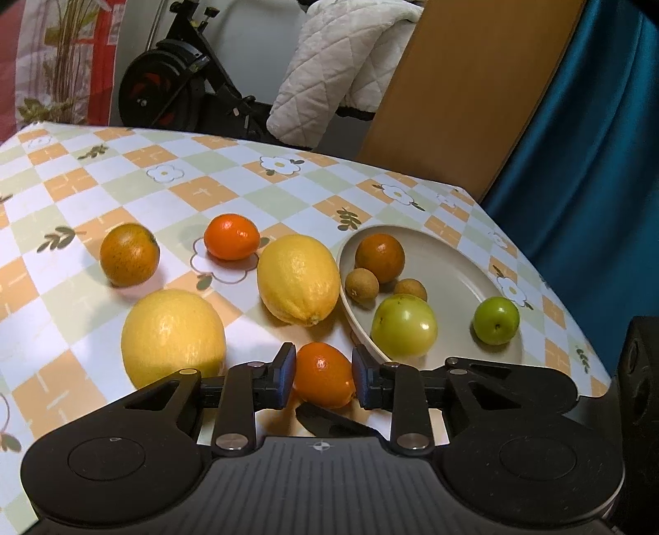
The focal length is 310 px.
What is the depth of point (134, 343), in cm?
12.0
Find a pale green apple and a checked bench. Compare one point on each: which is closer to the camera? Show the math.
Pale green apple: at (405, 327), depth ≈ 19.7 cm
Checked bench: at (231, 194), depth ≈ 31.1 cm
Depths: 19.7 < 31.1
Answer: pale green apple
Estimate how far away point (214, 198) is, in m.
0.30
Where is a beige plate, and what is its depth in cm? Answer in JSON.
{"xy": [461, 284], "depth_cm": 31.5}
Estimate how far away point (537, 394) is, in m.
0.13
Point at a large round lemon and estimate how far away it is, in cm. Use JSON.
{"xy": [173, 336], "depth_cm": 12.8}
